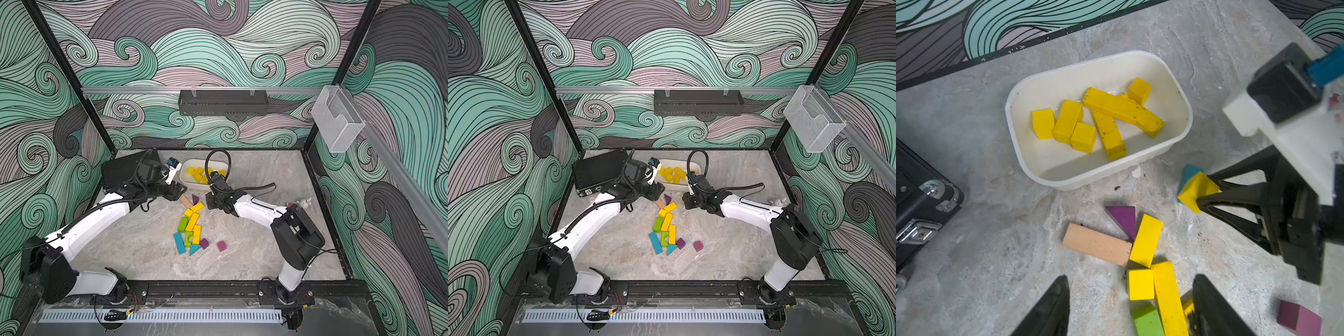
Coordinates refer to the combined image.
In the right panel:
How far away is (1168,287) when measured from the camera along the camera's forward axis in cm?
25.6

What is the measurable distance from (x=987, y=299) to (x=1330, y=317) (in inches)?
18.19

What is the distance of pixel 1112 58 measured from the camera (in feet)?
1.035

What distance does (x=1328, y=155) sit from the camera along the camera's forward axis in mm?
128

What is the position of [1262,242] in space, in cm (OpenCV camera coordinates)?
(12.7, 6.2, 17.2)

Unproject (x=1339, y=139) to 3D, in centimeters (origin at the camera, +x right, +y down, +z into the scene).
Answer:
(14.6, -1.8, 12.6)

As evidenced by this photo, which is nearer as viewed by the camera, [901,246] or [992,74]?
[901,246]

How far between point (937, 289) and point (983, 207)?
9.8 cm

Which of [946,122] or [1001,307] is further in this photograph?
[946,122]

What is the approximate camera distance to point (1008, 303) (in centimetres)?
25.6

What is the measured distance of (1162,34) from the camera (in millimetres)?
438

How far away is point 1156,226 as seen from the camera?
0.924ft

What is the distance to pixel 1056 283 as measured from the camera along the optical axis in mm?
88

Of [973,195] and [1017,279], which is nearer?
[1017,279]

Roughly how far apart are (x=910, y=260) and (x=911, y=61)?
0.310 meters

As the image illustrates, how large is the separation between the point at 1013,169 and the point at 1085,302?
205 millimetres

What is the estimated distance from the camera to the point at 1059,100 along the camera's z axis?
1.105 feet
